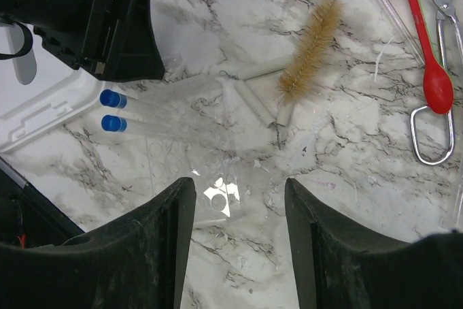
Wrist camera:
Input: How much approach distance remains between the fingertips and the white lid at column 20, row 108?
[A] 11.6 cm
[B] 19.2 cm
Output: [B]
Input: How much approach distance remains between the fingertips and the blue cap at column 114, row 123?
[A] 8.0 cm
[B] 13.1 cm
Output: [A]
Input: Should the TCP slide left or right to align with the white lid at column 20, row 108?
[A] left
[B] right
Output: [A]
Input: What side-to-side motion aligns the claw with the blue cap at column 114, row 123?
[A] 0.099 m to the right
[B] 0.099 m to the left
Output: [B]
